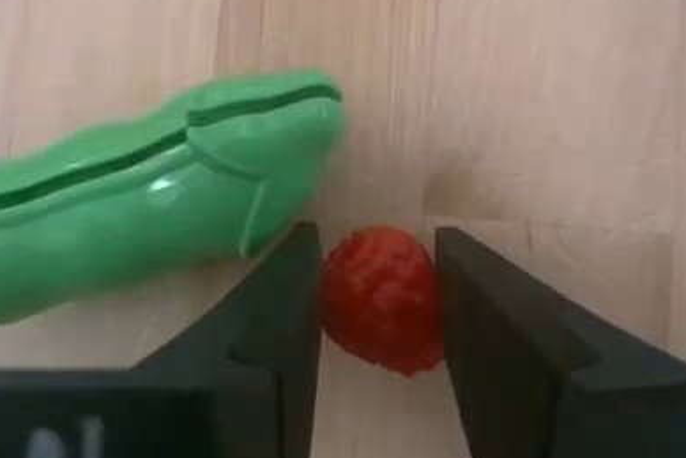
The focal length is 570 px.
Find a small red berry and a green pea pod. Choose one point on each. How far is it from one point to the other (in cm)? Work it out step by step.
Small red berry: at (382, 297), depth: about 9.9 cm
Green pea pod: at (76, 218), depth: about 9.9 cm
Offset across the image: about 5.5 cm
Depth offset = 9.9 - 9.9 = 0.0 cm
Distance = sqrt(offset across the image^2 + depth offset^2) = sqrt(5.5^2 + 0.0^2) = 5.5 cm
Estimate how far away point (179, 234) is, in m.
0.100
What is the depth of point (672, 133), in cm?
11.2
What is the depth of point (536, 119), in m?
0.117
